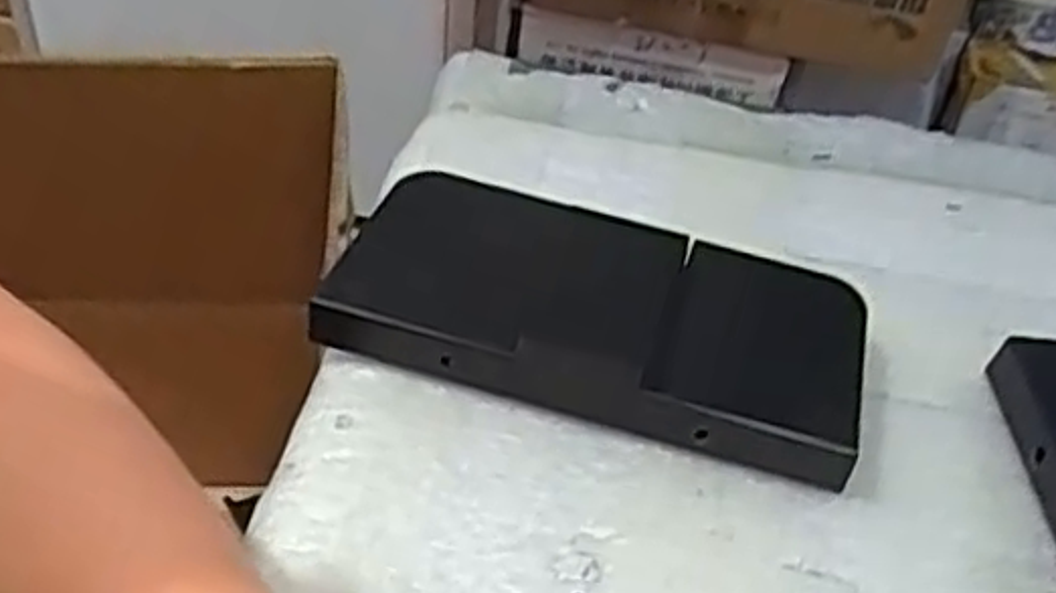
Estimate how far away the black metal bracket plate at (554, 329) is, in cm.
38.7
